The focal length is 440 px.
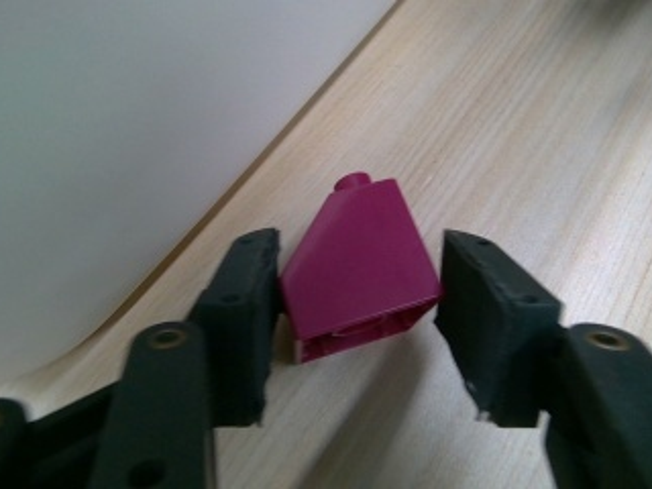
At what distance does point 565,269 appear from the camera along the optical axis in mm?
128

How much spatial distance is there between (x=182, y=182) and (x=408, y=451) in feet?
0.27

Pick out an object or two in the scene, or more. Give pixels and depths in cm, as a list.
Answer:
- brick (359,267): 8.1 cm

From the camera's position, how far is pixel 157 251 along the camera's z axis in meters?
0.11

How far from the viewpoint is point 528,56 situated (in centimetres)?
16.2

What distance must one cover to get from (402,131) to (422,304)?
7.5 centimetres

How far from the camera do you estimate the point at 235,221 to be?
12.7 centimetres

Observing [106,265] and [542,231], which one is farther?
[542,231]

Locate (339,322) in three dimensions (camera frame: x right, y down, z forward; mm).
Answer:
(2, 14, 77)

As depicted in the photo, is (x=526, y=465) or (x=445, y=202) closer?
(x=526, y=465)

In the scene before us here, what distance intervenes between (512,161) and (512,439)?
8.3cm

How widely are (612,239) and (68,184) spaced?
0.466 ft

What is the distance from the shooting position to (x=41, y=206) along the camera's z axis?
6.7 cm

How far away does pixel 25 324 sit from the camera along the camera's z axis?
0.266ft

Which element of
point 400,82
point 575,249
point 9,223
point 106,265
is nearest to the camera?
point 9,223

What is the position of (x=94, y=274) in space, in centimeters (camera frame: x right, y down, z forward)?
(-4.6, 0.6, 8.8)

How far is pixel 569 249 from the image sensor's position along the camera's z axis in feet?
0.43

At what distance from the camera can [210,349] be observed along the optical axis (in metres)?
0.07
